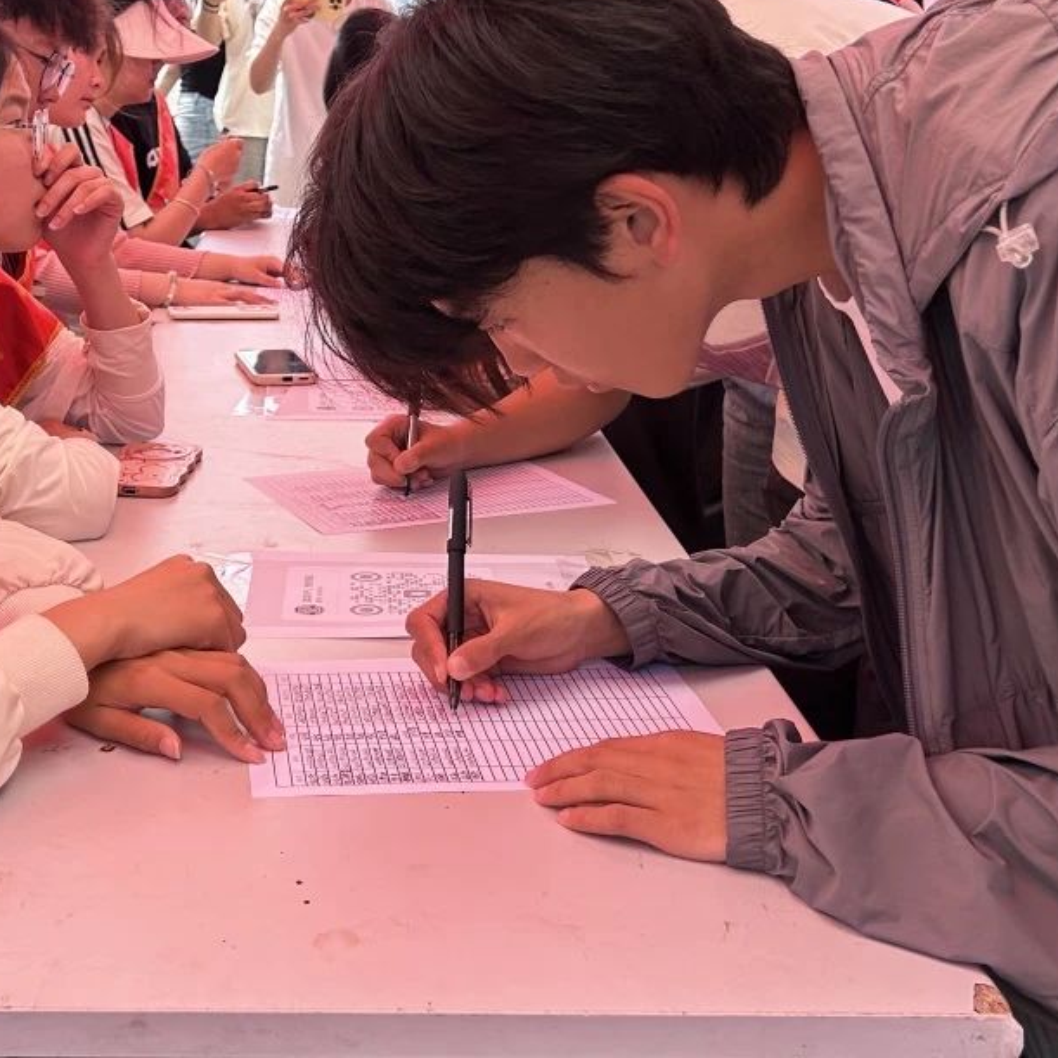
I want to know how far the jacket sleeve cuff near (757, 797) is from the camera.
Approximately 1133mm.
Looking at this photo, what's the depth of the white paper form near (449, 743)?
Somewhere near 1267mm.
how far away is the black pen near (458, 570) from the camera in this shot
1352mm, roughly.
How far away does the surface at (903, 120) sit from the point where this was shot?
I'd say 1138mm.
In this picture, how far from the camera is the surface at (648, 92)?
Its depth is about 1149mm.
